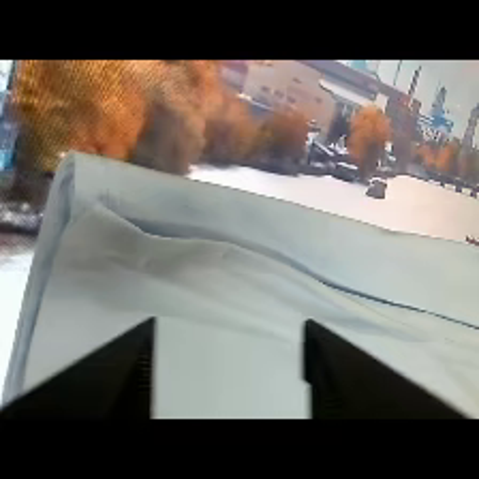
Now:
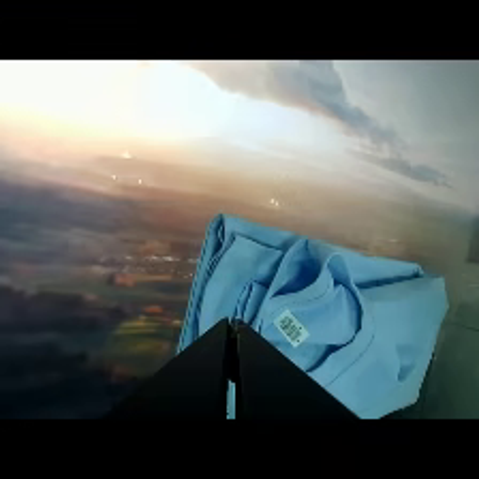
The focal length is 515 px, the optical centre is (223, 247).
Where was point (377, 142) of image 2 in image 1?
out of view
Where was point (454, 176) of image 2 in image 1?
out of view
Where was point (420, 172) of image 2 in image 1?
out of view
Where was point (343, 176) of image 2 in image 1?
out of view
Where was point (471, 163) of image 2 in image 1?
out of view
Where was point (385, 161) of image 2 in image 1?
out of view
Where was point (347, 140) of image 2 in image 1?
out of view
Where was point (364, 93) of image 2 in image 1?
out of view
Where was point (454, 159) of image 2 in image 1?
out of view
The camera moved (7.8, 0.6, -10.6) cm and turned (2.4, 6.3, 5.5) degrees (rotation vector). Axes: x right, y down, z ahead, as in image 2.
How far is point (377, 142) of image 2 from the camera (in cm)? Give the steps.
Match in image 1: out of view, so can't triangulate
Depth: about 63.1 cm
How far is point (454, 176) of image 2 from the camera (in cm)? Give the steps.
Match in image 1: out of view, so can't triangulate
Depth: about 74.3 cm
